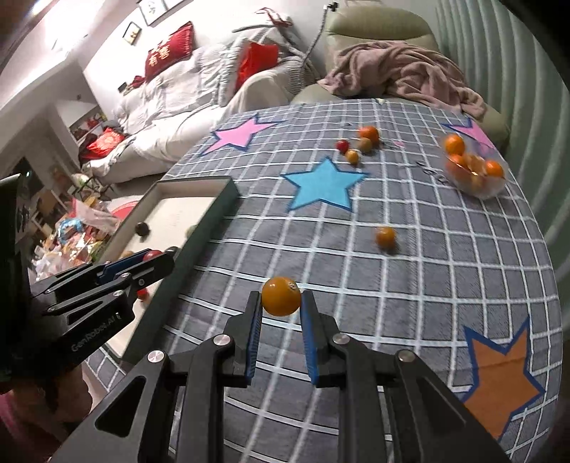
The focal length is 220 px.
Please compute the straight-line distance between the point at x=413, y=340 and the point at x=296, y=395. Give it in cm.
10.9 cm

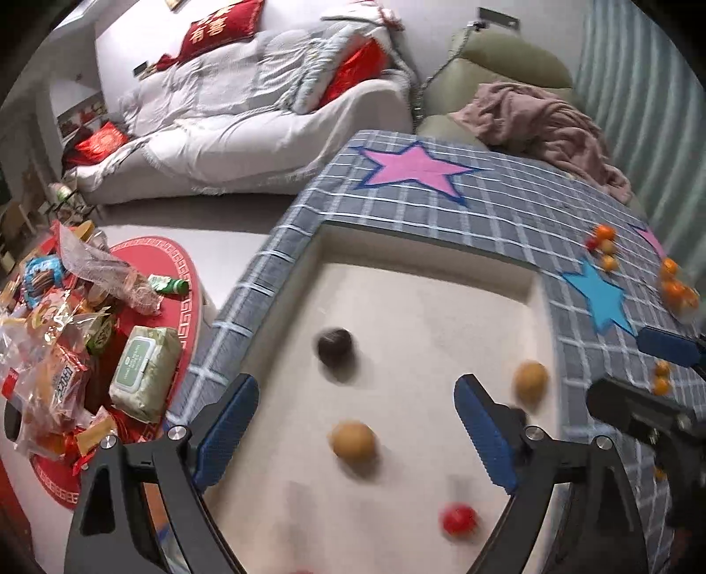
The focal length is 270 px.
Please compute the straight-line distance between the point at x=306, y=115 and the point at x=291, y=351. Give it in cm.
99.6 cm

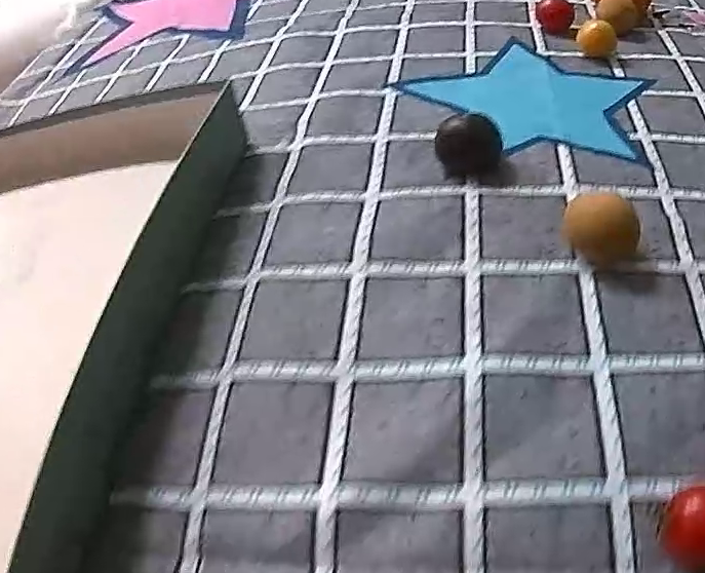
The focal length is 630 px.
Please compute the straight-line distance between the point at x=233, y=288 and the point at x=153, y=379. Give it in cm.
4.5 cm

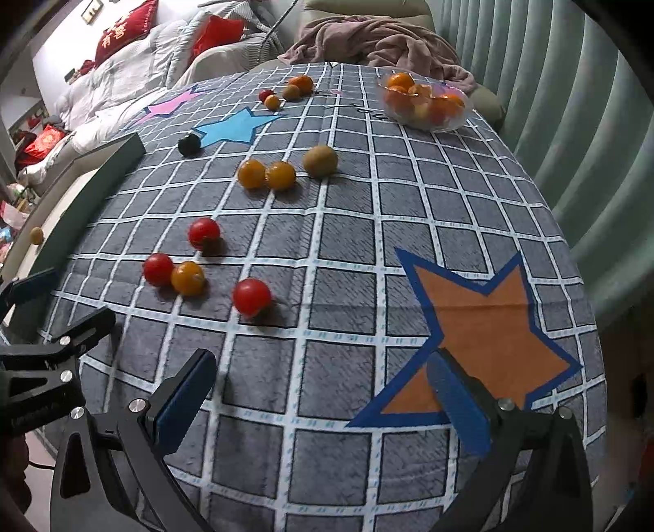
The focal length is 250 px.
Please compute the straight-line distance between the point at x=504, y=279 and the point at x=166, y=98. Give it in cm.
75.6 cm

